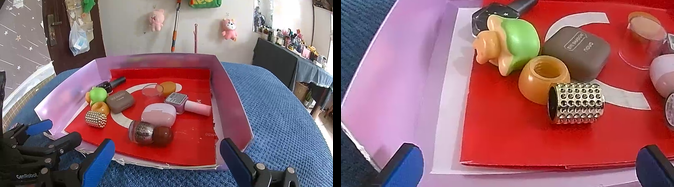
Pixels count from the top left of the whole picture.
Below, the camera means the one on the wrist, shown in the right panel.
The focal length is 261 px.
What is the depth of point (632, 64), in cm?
22.2
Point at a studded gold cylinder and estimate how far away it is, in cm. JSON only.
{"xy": [576, 103], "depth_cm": 15.0}
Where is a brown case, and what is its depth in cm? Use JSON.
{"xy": [576, 53], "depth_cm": 19.5}
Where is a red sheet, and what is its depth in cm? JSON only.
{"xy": [513, 132], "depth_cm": 15.8}
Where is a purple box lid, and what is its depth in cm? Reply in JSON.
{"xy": [391, 53], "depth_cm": 12.6}
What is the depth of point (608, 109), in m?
0.180
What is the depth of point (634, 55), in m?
0.220
